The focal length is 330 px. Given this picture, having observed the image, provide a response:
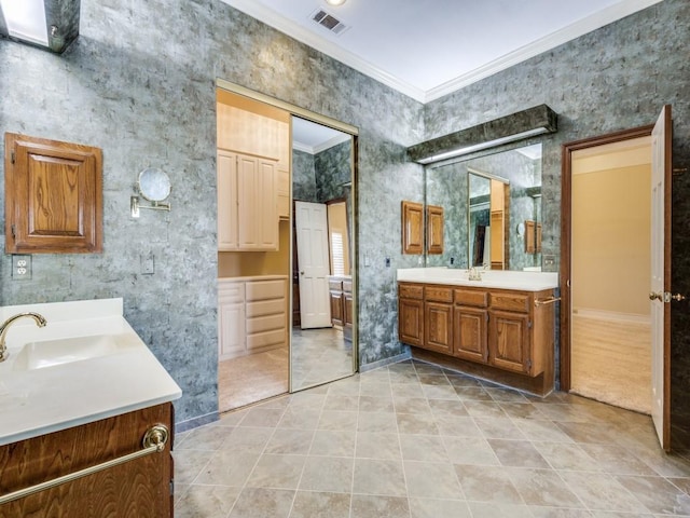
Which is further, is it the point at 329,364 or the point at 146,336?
the point at 329,364

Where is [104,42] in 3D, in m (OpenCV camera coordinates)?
(-1.47, -1.32, 2.03)

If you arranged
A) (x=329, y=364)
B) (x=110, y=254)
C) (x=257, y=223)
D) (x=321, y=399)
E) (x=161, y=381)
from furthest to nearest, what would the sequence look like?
(x=257, y=223), (x=329, y=364), (x=321, y=399), (x=110, y=254), (x=161, y=381)

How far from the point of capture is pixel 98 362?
3.89 feet

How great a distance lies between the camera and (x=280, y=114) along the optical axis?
3012 millimetres

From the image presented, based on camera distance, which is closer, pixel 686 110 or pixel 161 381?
pixel 161 381

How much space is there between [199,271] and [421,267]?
8.55 ft

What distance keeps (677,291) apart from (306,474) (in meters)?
2.82

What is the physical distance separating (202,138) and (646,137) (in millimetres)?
3499

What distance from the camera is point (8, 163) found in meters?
1.74

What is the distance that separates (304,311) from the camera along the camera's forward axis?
3.54m

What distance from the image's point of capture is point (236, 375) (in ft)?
11.2

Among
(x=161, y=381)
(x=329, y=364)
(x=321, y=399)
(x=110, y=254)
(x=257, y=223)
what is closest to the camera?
(x=161, y=381)

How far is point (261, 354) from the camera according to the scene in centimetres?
416

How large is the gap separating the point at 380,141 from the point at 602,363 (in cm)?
344

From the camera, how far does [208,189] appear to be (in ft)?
8.05

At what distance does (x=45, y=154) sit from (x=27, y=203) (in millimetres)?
286

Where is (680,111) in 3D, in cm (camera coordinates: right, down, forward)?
(242, -106, 239)

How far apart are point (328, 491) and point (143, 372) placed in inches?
47.6

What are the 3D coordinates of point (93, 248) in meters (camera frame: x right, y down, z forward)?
(-1.50, -0.06, 1.98)

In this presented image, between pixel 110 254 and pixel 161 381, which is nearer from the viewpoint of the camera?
pixel 161 381

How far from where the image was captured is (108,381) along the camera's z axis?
39.6 inches

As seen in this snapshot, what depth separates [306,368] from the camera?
3.38 metres
